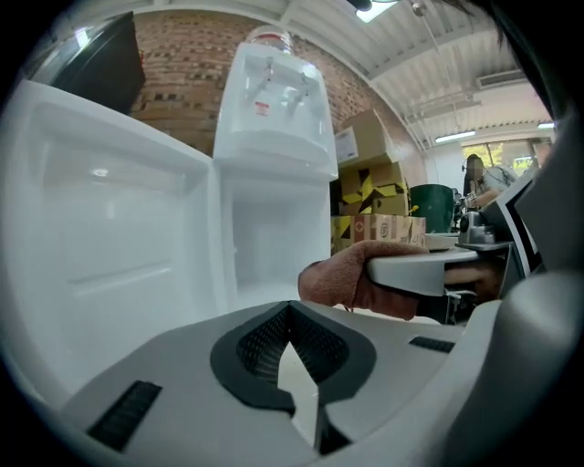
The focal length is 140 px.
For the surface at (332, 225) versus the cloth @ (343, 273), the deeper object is the surface at (332, 225).
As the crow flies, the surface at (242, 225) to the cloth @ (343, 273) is 366 millimetres.
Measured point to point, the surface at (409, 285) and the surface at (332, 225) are 487 millimetres apart.
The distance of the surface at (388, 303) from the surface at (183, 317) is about 287 millimetres.
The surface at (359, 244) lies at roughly 134 millimetres from the camera.
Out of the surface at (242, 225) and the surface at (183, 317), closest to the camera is the surface at (183, 317).
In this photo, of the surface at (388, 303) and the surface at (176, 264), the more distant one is the surface at (176, 264).
